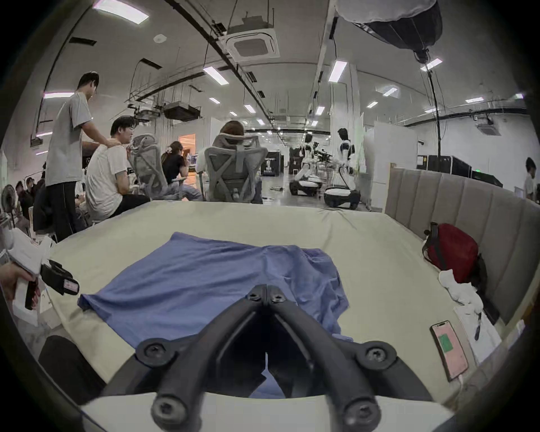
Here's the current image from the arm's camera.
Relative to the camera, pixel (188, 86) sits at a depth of 17.5 feet.
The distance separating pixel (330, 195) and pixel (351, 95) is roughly 15.6 feet.
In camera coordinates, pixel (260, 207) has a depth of 3.6 feet.
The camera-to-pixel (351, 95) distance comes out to 14.2 feet.
